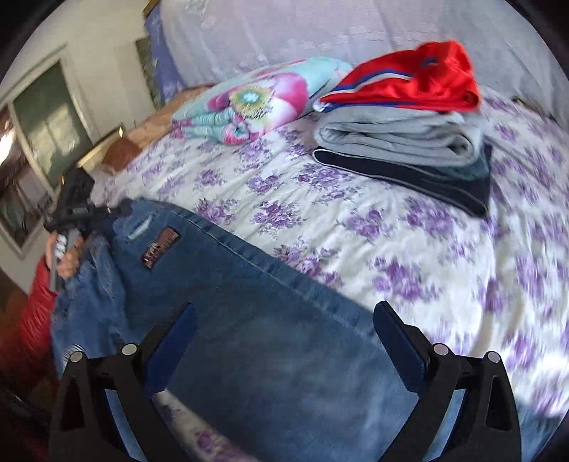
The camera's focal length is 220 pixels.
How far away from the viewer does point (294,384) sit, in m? 0.130 m
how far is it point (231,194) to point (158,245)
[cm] 12.7 cm
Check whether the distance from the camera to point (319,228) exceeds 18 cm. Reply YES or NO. YES
